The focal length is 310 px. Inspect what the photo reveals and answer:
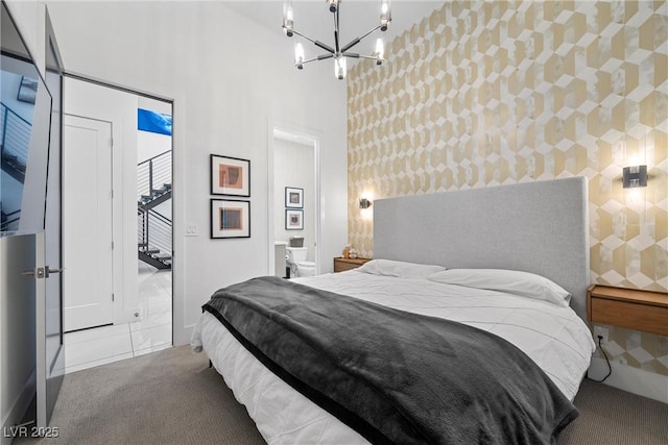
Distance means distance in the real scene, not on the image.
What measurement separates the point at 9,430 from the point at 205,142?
8.20 ft

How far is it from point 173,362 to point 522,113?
3728mm

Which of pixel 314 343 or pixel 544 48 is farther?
pixel 544 48

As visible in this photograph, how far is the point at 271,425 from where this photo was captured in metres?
1.27

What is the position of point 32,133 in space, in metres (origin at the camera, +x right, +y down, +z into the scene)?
(-1.43, -0.42, 1.47)

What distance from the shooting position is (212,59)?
10.7 feet

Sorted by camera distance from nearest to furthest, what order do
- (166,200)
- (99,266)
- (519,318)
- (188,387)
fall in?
(519,318) < (188,387) < (99,266) < (166,200)

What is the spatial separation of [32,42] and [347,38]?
120 inches

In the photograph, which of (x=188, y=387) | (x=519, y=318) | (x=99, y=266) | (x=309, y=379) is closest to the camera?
(x=309, y=379)

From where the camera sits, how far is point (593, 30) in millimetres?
2396

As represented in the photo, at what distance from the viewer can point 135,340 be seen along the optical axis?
3.15 meters

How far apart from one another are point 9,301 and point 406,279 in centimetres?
274

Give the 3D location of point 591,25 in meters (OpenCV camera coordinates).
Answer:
(2.00, -1.54, 2.41)

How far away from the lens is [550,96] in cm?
260

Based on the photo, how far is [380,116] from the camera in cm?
408

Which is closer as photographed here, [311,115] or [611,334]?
[611,334]

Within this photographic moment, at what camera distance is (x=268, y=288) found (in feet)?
7.34

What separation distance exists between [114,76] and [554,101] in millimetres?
3741

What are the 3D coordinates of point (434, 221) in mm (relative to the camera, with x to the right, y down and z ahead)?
(1058, -11, 3248)

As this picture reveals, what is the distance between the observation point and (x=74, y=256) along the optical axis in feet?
11.1

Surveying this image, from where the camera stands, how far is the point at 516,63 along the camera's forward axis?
2809mm

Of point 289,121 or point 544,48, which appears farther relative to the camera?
point 289,121

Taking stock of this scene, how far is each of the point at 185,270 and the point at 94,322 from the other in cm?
149
